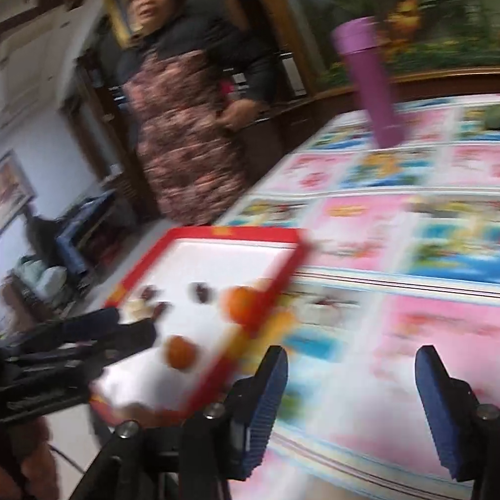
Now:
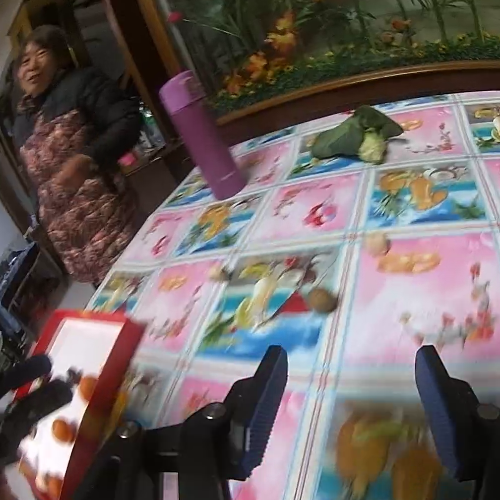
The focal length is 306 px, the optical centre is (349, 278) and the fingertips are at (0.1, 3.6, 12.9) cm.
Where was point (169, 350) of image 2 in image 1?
[363, 269]
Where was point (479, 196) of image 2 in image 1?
out of view
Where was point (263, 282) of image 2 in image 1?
[472, 217]
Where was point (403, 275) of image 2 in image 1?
out of view
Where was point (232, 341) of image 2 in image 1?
[453, 264]
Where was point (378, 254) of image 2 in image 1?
out of view
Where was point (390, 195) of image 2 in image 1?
out of view
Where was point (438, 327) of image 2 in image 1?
out of view
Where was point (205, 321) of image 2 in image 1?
[411, 245]
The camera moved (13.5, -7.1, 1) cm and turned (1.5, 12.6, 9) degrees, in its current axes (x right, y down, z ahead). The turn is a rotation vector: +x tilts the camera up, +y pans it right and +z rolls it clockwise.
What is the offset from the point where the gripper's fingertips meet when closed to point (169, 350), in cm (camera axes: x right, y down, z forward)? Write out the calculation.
Match in image 1: (363, 269)
Lens distortion: too large to triangulate
Estimated depth ~ 26.8 cm
Right of the camera ~ -18.4 cm
Down from the camera ~ 7.5 cm
From the fingertips = (right, down, depth) - fingertips = (-18.4, 7.5, 26.8) - (0.1, 3.6, 12.9) = (-18.5, 3.9, 13.9) cm
Between the fingers? no
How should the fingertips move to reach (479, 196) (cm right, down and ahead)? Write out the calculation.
Match in image 1: out of view, so can't triangulate
Estimated depth ~ 30.3 cm
Right of the camera ~ 14.1 cm
Down from the camera ~ -8.8 cm
From the fingertips = (right, down, depth) - fingertips = (14.1, -8.8, 30.3) - (0.1, 3.6, 12.9) = (14.0, -12.4, 17.4) cm
Between the fingers? no
